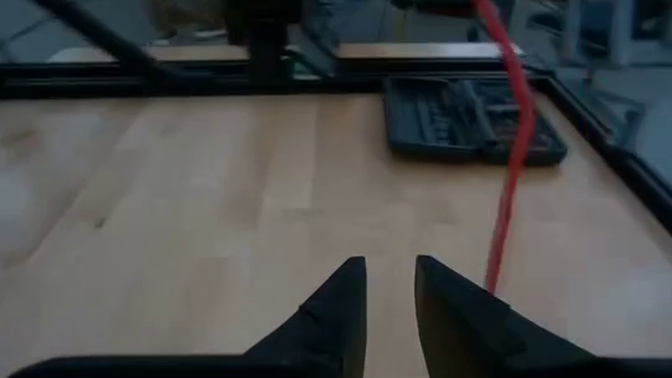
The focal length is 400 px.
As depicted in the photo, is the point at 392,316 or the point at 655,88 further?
the point at 655,88

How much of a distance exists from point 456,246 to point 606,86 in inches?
101.49

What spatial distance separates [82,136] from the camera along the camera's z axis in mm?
460

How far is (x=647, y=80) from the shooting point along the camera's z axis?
2.40 m

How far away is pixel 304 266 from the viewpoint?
0.998 feet

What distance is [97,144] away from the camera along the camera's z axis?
0.44m

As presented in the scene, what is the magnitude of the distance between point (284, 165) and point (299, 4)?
201 mm

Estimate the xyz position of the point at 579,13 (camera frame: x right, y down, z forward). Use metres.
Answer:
(0.987, -0.713, 1.611)

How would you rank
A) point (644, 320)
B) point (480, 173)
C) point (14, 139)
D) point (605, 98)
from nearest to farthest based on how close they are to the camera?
point (644, 320), point (480, 173), point (14, 139), point (605, 98)

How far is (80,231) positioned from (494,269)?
335 millimetres

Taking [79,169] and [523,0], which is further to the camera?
[523,0]

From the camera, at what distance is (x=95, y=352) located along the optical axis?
0.25 m

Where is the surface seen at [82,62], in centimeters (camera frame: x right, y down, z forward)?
(-34.8, -17.3, 57.1)

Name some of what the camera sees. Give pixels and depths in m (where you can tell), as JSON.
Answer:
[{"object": "black tool case", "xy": [467, 122], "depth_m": 0.435}, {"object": "cord", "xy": [523, 134]}]

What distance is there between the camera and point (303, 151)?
429 millimetres

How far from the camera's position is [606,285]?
0.28 meters

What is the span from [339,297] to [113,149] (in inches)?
17.06

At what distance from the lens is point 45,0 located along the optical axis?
0.47m
